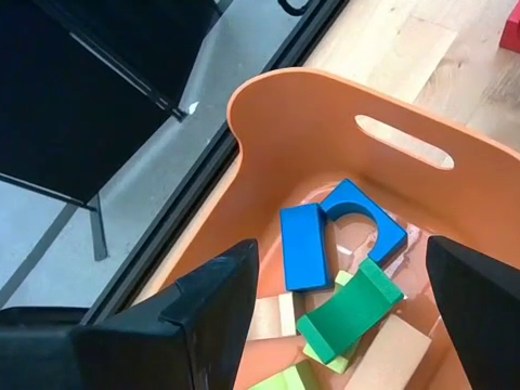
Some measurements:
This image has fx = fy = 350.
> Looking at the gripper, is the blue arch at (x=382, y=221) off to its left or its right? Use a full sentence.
The side of the gripper that the blue arch at (x=382, y=221) is on is the right.
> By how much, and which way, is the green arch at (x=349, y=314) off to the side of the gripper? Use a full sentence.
Centering the tool tip on the green arch at (x=349, y=314) calls for a sideways translation of 1.5 cm right.
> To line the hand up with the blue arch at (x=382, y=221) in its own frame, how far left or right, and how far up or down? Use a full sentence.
To center the blue arch at (x=382, y=221) on the tool axis, the gripper moves 4.0 cm right and 4.2 cm down.
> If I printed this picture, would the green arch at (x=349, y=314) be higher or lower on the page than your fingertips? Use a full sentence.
In the picture, the green arch at (x=349, y=314) appears lower than the fingertips.
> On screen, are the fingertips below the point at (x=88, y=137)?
Yes.
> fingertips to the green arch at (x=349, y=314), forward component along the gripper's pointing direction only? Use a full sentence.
The forward distance from the fingertips along the approach axis to the green arch at (x=349, y=314) is 8.2 cm.
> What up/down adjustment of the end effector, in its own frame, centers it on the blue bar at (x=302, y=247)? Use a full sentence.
In the gripper's frame, the vertical correction needed to align with the blue bar at (x=302, y=247) is 6.4 cm down.
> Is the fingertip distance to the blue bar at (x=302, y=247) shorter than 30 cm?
Yes.
